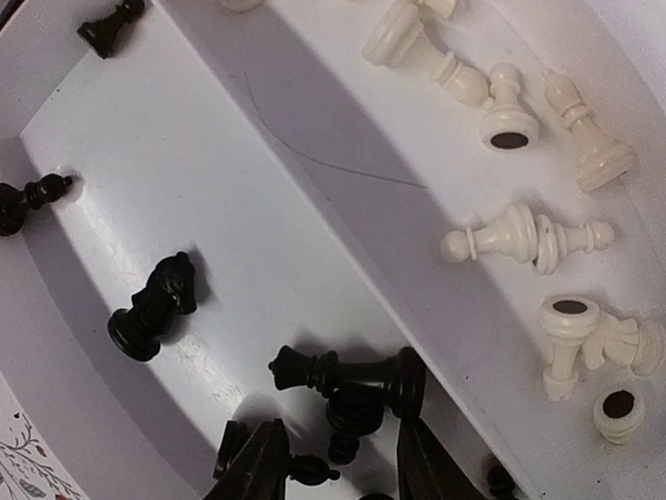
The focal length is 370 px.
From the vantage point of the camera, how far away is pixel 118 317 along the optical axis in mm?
93

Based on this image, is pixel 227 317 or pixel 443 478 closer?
pixel 443 478

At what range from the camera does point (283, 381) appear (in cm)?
9.2

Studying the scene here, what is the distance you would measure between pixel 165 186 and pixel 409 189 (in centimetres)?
7.0

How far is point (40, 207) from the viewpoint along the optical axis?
10.3cm

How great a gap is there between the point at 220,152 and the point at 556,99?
0.096 metres

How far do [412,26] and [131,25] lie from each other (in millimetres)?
94

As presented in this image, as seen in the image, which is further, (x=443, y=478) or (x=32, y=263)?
(x=32, y=263)

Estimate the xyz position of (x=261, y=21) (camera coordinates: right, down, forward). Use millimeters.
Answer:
(-21, -67, 94)

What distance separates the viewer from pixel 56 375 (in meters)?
0.093

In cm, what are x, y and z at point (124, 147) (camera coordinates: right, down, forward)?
(-6.6, -3.2, 10.2)

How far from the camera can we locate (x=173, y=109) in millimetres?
100

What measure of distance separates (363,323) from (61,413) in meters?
0.098

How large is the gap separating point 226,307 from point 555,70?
11.9 cm

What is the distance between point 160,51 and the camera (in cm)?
9.9

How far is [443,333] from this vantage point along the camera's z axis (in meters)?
0.096

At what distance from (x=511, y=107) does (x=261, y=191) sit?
70 millimetres

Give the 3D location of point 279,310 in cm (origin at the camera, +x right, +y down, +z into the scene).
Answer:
(-1.5, 1.7, 10.0)

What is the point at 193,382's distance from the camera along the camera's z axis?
10.5 cm

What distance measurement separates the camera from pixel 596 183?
8.2 cm
